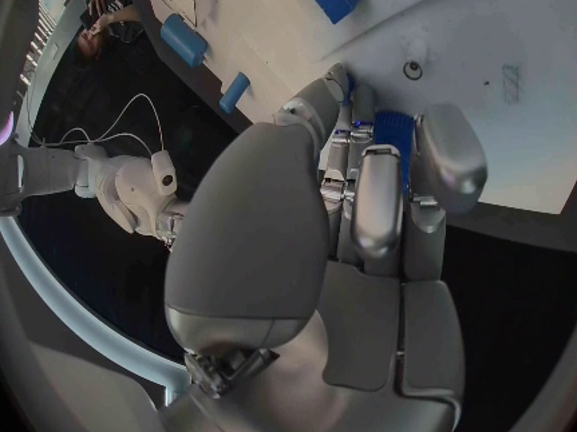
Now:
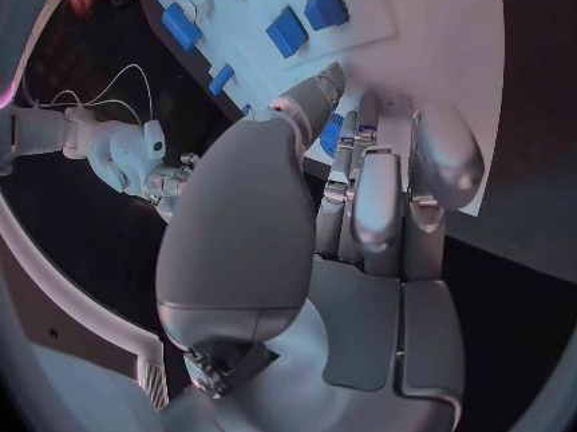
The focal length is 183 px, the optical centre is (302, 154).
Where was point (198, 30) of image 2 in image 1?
[203, 40]
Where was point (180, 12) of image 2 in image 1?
[179, 21]
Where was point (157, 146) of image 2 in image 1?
[166, 180]
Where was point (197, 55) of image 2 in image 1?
[205, 73]
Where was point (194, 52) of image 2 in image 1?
[202, 70]
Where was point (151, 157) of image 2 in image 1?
[161, 192]
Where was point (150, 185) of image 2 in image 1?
[160, 225]
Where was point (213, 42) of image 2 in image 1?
[222, 51]
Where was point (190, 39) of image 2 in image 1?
[194, 52]
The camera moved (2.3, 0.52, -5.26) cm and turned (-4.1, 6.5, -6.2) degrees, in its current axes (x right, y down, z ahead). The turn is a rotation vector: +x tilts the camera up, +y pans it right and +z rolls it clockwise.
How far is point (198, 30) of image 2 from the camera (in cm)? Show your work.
Match in image 1: (203, 40)
Lens distortion: too large to triangulate
Depth ≈ 22.9 cm
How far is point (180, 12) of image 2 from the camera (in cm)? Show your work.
Match in image 1: (179, 21)
Lens distortion: too large to triangulate
Depth ≈ 20.3 cm
